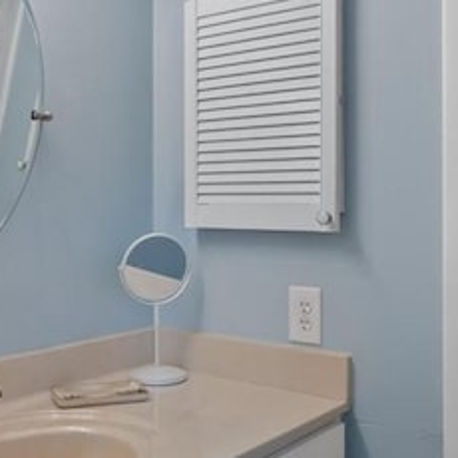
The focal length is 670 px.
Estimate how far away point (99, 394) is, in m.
1.410
